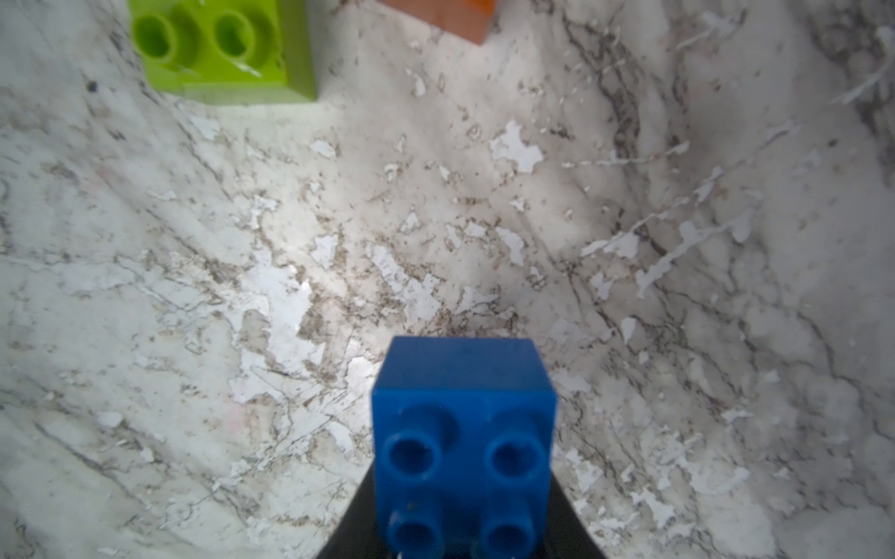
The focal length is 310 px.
Give the lateral move that would center the gripper on the lime green brick at (222, 51).
1) 4.9 centimeters to the right
2) 4.9 centimeters to the left
2)

Are my fingertips within 2 centimeters of the dark blue lego brick at (464, 397)?
1) Yes
2) No
2)

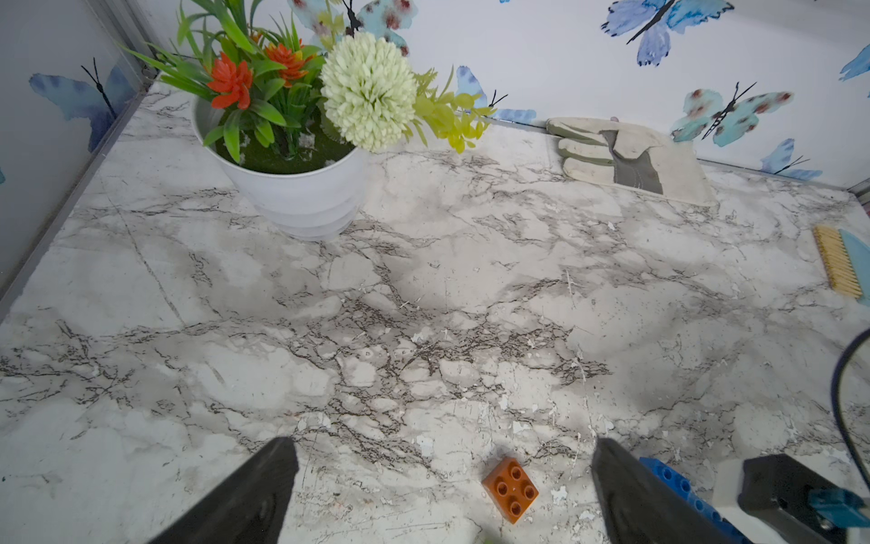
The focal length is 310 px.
Give the lateral move that would center the gripper on the white flower pot at (312, 202).
1) 10.2 centimeters to the left
2) 10.2 centimeters to the right
1)

Are my fingertips within 30 centimeters of the orange lego brick at (512, 490)?
1) Yes
2) No
1)

